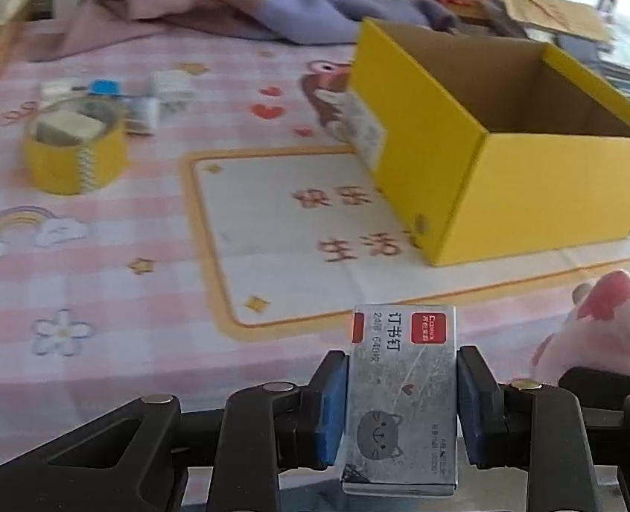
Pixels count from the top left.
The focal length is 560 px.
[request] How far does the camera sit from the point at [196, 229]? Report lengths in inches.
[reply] 16.1 inches
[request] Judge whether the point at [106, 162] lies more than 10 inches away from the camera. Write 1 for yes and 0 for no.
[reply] 1
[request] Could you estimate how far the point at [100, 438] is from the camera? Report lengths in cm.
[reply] 8.6 centimetres
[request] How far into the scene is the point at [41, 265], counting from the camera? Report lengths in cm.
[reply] 35.2 centimetres
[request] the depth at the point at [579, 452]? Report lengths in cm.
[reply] 7.2 centimetres
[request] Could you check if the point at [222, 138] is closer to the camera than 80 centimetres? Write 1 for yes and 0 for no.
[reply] 1
